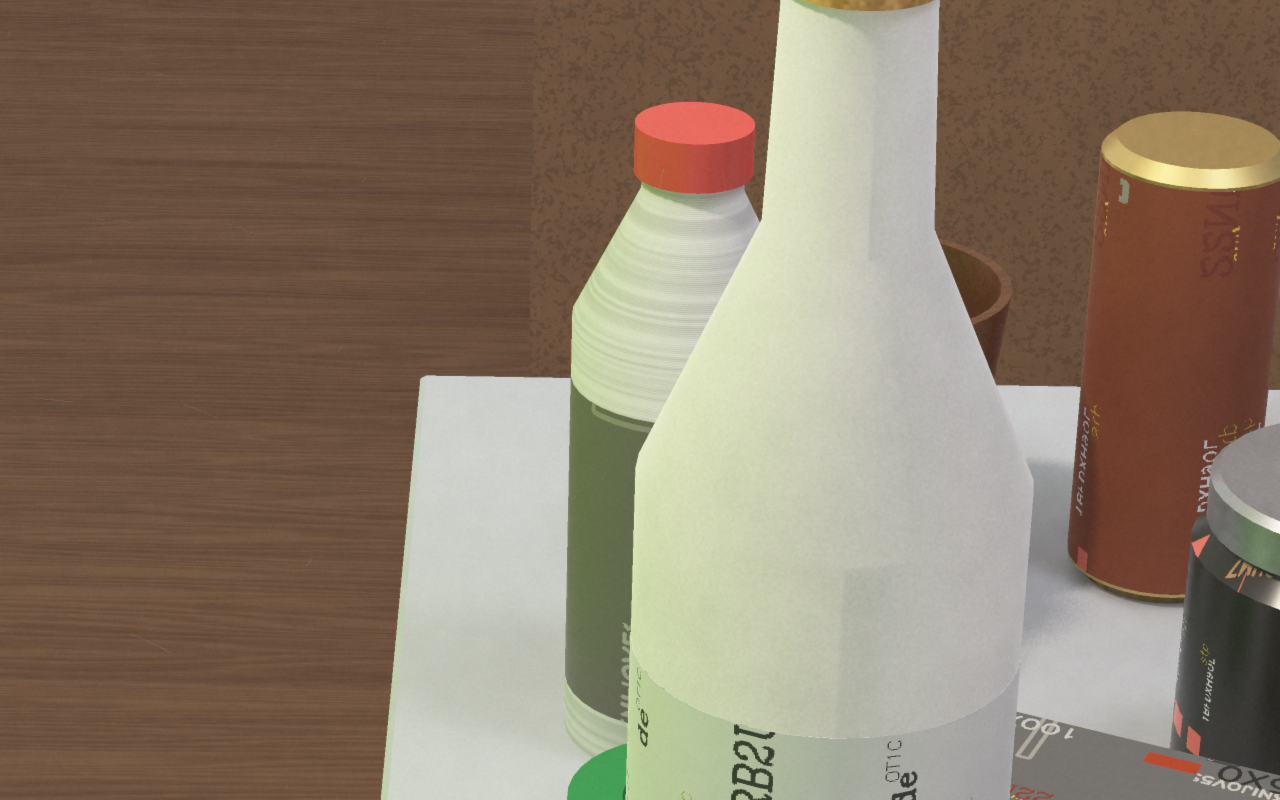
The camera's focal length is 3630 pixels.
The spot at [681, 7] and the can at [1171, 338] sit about 1.48 m from each other.
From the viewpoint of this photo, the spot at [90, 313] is 2.91 m away.
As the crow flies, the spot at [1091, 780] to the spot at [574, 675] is 0.19 m.
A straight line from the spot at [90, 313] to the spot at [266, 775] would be 0.74 m long.
